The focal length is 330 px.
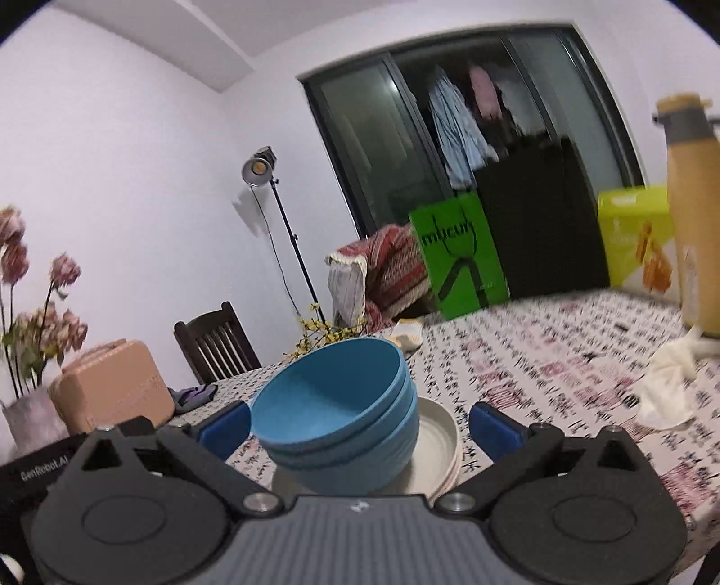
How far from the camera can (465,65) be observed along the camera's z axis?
2.192m

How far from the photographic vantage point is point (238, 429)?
0.117m

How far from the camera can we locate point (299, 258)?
6.774ft

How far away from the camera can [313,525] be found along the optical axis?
0.165 ft

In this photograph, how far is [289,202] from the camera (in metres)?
2.085

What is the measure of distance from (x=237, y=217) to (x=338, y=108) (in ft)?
3.557

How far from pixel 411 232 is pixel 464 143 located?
67.05 inches

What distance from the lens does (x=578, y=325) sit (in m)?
0.480

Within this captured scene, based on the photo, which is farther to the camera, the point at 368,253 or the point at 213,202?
the point at 213,202

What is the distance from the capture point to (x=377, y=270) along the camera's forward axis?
4.299 feet

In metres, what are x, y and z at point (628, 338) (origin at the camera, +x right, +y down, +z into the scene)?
(0.384, 0.019, 0.366)

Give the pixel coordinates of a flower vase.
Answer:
[32, 418]

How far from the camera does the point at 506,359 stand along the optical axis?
1.590ft

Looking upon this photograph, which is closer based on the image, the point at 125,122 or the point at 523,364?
the point at 523,364

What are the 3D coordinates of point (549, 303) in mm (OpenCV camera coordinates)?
(403, -47, 634)

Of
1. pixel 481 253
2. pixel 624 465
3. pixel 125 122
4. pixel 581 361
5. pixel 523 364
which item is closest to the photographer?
pixel 624 465

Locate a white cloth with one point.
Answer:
(670, 383)

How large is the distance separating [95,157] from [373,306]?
1290mm

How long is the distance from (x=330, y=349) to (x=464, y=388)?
21.1cm
